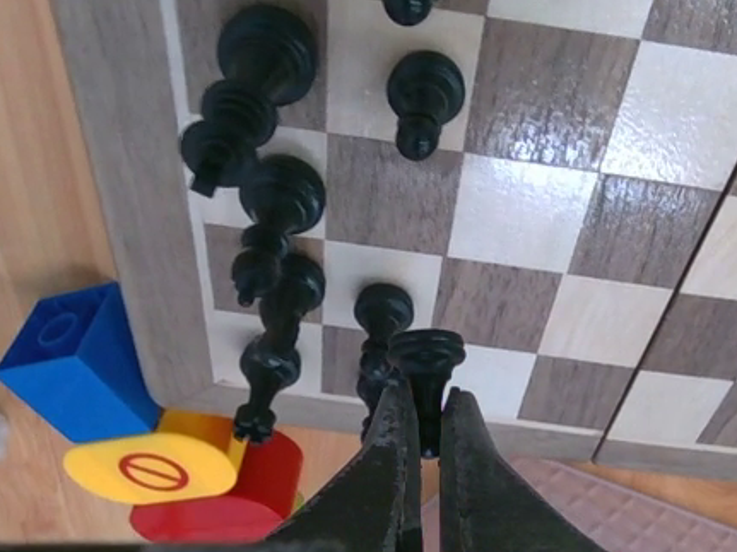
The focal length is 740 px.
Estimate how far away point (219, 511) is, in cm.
27.0
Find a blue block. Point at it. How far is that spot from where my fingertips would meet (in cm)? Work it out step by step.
Where the fingertips would meet: pixel (433, 398), depth ≈ 14.9 cm
Blue block: pixel (67, 368), depth ≈ 21.5 cm
Forward = object depth - fingertip depth = 21.5 - 14.9 = 6.6 cm
Right of the fingertips ≈ -10.7 cm
Down from the fingertips ≈ -0.1 cm
Straight-line distance = √(forward² + right² + down²) = √(6.6² + (-10.7)² + (-0.1)²) = 12.6 cm
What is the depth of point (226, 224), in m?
0.18
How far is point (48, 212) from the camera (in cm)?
21.4
